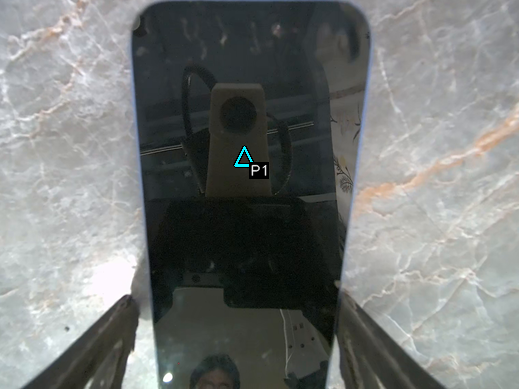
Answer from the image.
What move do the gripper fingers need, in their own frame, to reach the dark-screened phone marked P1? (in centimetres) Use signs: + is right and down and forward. [0.5, -5.7, 1.3]
